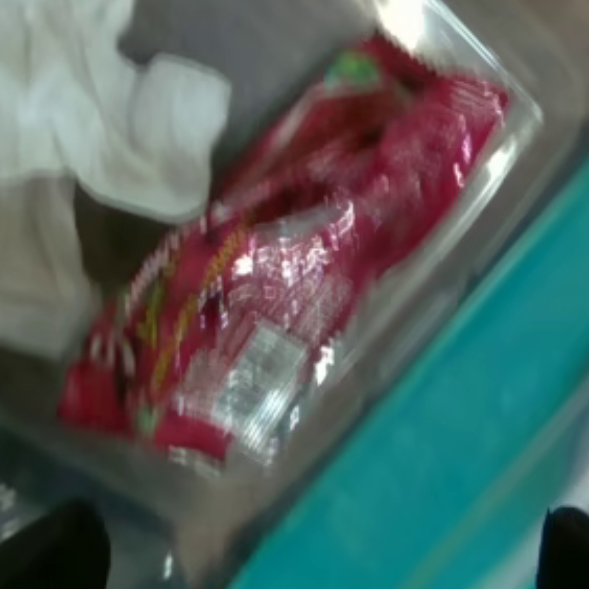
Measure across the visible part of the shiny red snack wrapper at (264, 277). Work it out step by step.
Physical span: about 13.7 cm
Endpoints: (147, 441), (419, 63)
Span in pixels = sqrt((419 - 147)^2 + (441 - 63)^2) = 466 px
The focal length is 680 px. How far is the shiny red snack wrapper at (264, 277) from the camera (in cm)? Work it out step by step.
Depth = focal length * physical span / span in pixels = 680 * 13.7 / 466 = 20.0 cm
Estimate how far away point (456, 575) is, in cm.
25.1
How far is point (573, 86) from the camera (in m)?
0.211
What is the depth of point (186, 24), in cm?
18.6
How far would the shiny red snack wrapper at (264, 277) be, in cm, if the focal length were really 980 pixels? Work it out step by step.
Depth = focal length * physical span / span in pixels = 980 * 13.7 / 466 = 28.8 cm
